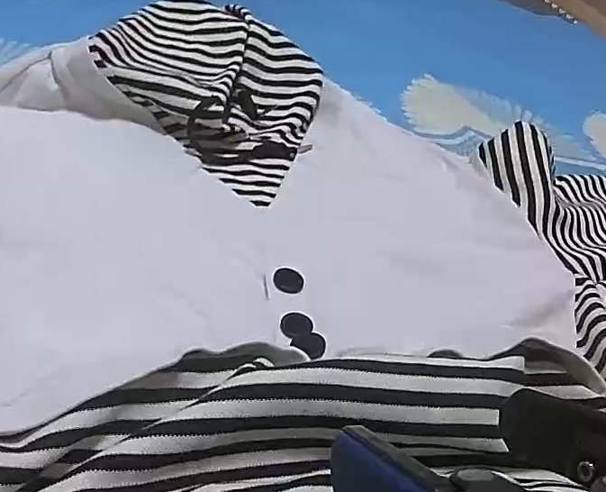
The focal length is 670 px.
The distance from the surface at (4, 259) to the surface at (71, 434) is 17 centimetres.
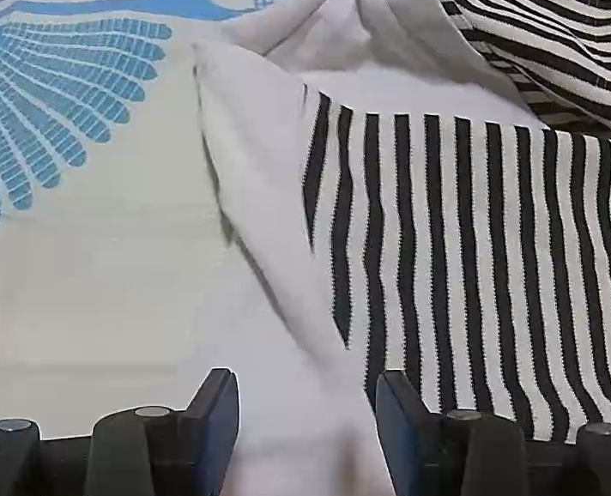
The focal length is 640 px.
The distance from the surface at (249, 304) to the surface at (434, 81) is 16 centimetres.
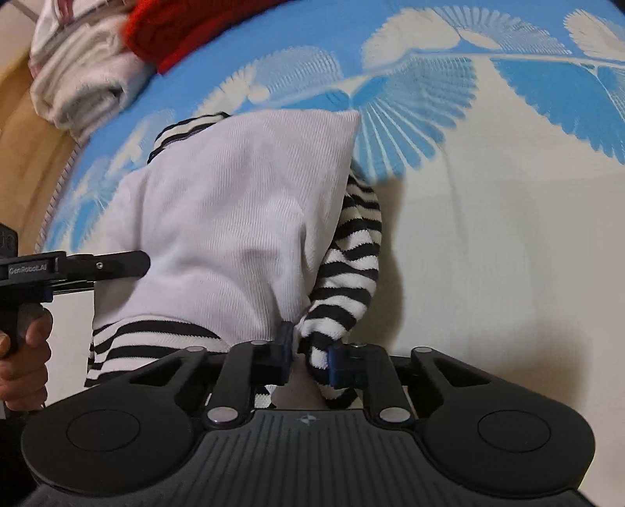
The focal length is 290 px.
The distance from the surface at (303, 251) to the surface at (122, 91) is 92 centimetres.
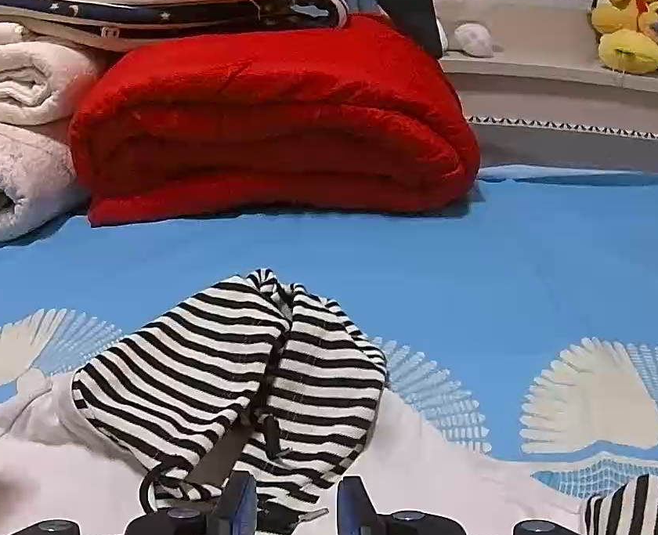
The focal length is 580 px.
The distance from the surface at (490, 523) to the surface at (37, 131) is 84 centimetres.
